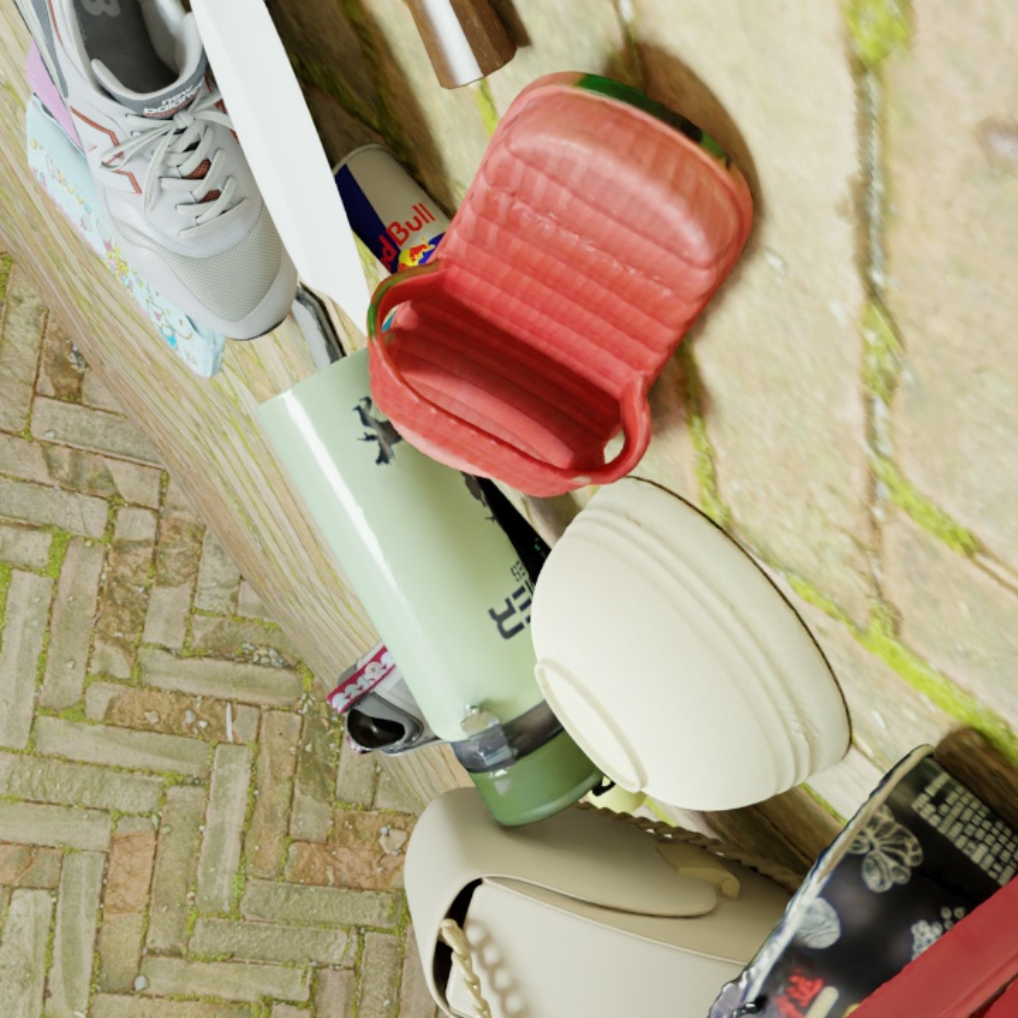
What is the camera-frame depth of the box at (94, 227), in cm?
79.6
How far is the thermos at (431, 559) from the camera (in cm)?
60.4
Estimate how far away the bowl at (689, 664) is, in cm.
54.2
